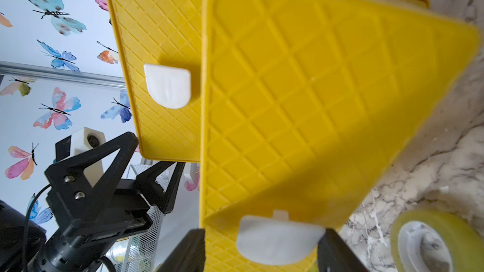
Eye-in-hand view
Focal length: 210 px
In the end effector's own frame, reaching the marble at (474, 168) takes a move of 12.3 centimetres to the right, 1.3 centimetres up and 3.4 centimetres forward.
